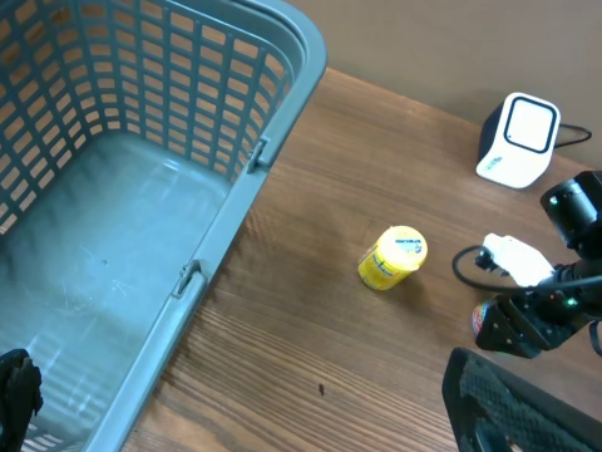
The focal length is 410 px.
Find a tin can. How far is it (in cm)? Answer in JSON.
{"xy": [393, 259], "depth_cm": 47.7}
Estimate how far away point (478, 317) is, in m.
0.51
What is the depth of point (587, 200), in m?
0.39
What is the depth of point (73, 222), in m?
0.51
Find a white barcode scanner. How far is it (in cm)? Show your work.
Pixel: (521, 126)
Edges: (503, 183), (532, 96)
Apparent size = √((532 − 503)² + (183 − 96)²) = 92 px
Physical size ≈ 14.1 cm
Distance from the camera = focal length × physical size / apparent size = 410 × 14.1 / 92 = 62.8 cm
